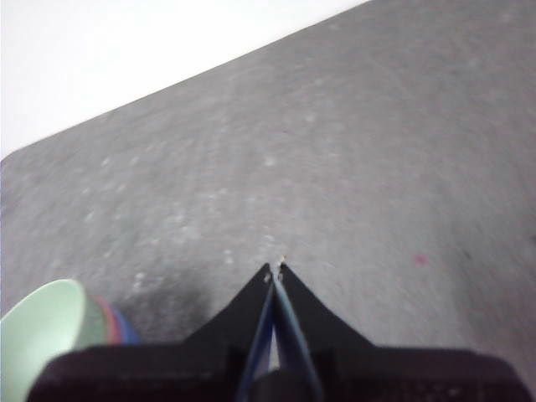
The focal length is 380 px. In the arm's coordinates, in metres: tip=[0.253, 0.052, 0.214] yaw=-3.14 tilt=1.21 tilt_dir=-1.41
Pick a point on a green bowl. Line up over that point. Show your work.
Green bowl: at (38, 331)
Spot straight below the gripper: below the picture
Gap right in the picture ≈ -0.285 m
Gap up in the picture ≈ 0.089 m
Picture right, in the arm's axes = (cos(yaw), sin(yaw)) = (cos(-3.14), sin(-3.14)) = (-1.000, -0.002)
Picture up, in the arm's axes = (-sin(yaw), cos(yaw)) = (0.002, -1.000)
Move = gap right × picture right + gap up × picture up = -0.285 × (-1.000, -0.002) + 0.089 × (0.002, -1.000) = (0.285, -0.088) m
New position = tip + move = (0.253, 0.052) + (0.285, -0.088) = (0.538, -0.036) m
Distance to move = √(0.285² + (-0.088)²) = 0.298 m
Lined up before moving (within 0.02 m)? 0.298 ≥ 0.02, so no
